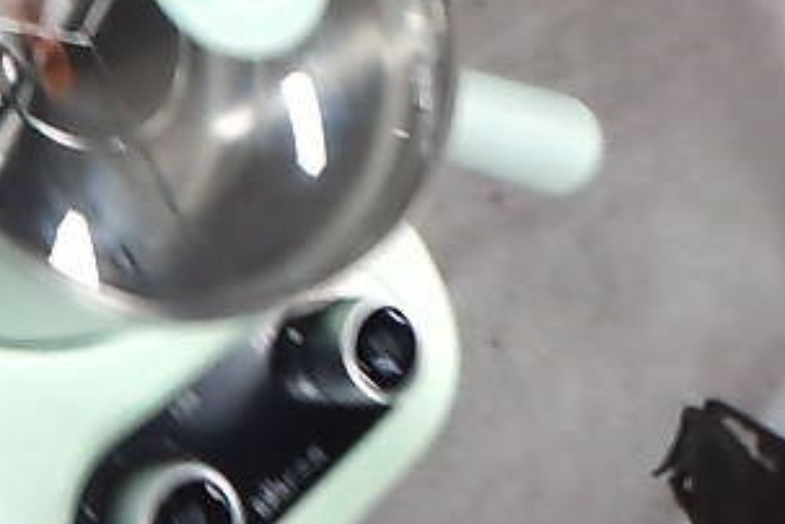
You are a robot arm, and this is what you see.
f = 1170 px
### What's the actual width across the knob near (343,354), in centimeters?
4 centimeters.

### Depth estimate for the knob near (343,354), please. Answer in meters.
0.35 meters.

